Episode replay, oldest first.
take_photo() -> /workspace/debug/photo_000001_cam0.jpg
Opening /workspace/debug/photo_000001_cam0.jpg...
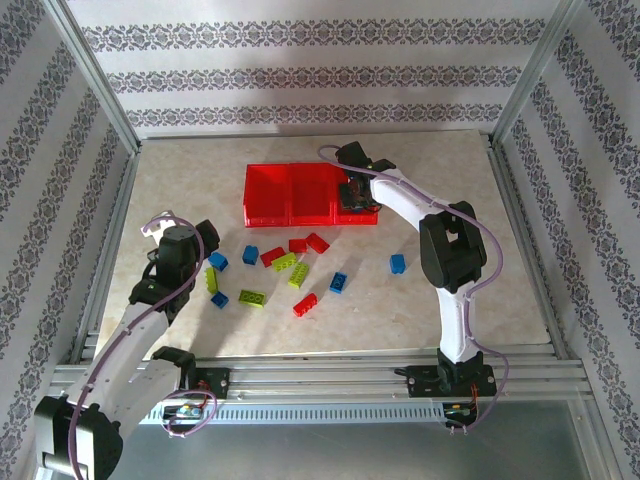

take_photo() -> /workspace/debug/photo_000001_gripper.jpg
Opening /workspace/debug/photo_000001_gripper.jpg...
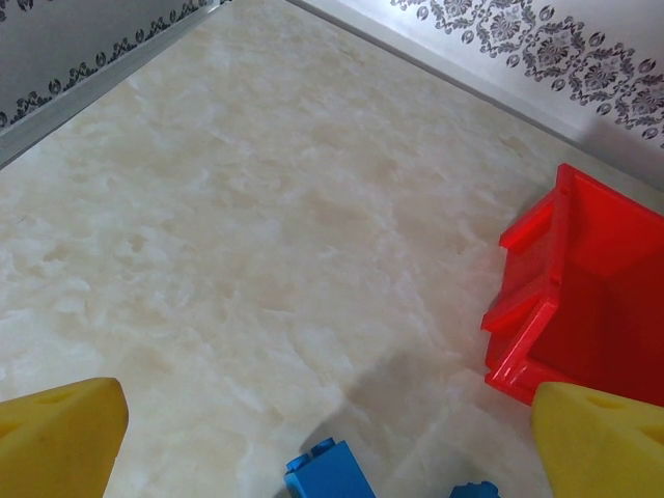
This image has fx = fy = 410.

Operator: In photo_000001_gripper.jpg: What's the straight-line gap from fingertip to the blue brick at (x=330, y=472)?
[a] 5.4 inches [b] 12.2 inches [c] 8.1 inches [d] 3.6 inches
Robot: a
